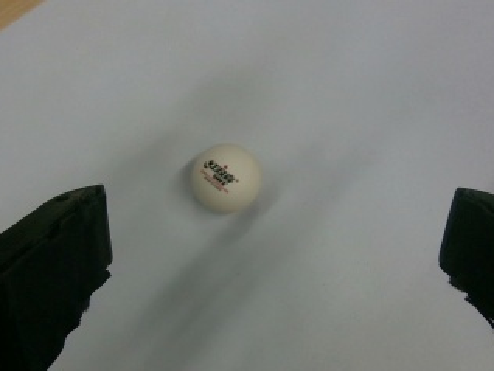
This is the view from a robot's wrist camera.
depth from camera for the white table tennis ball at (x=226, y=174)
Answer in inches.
6.9
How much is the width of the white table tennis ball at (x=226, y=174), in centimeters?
3.7
